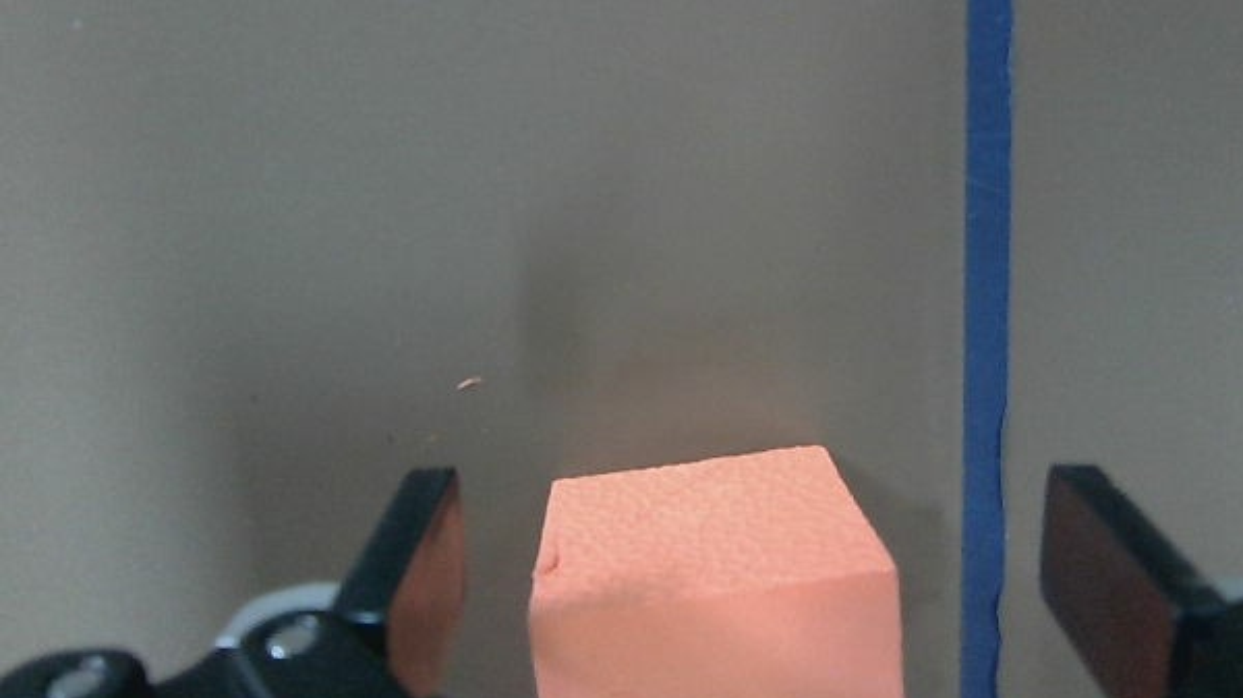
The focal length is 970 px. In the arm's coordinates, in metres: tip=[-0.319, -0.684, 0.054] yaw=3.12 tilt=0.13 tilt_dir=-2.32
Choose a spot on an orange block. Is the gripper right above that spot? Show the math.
Orange block: pixel (715, 616)
Spot straight below the gripper: (719, 413)
Error right in the picture ≈ -0.007 m
Error up in the picture ≈ -0.016 m
Picture right, in the arm's axes = (cos(yaw), sin(yaw)) = (cos(3.12), sin(3.12)) = (-1.000, 0.022)
Picture up, in the arm's axes = (-sin(yaw), cos(yaw)) = (-0.022, -1.000)
Move = error right × picture right + error up × picture up = -0.007 × (-1.000, 0.022) + (-0.016) × (-0.022, -1.000) = (0.007, 0.016) m
New position = tip + move = (-0.319, -0.684) + (0.007, 0.016) = (-0.312, -0.668) m
Length of the move = √(0.007² + 0.016²) = 0.017 m
Lined up (within 0.02 m)? 0.017 < 0.02, so yes
